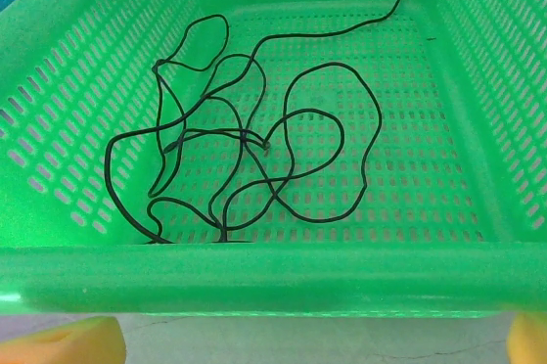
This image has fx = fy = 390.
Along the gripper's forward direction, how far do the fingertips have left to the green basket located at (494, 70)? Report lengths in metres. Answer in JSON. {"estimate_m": 0.167}
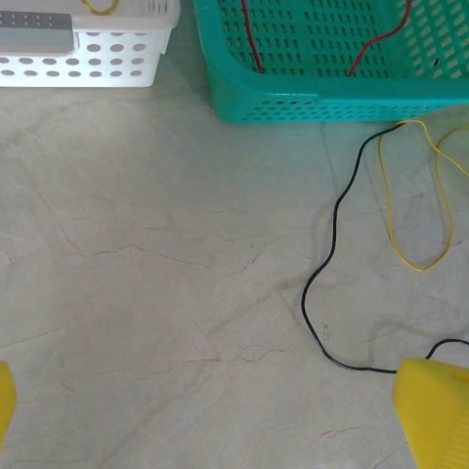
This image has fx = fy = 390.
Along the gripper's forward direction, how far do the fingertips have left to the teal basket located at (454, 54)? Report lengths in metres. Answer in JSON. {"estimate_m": 0.287}
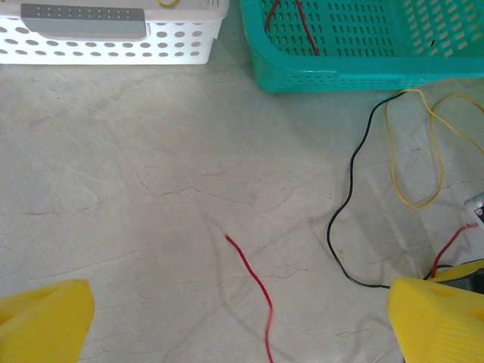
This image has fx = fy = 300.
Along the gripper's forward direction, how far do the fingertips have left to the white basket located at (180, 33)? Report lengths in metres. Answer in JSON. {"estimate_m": 0.202}
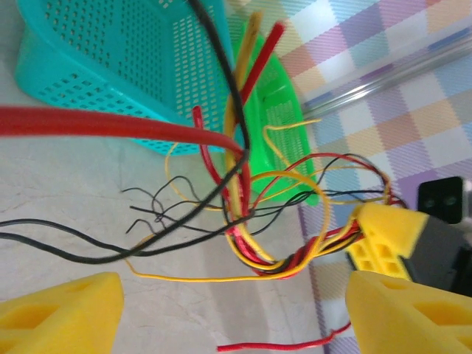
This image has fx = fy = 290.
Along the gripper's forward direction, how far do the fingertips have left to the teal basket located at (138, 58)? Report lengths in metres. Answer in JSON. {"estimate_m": 0.375}
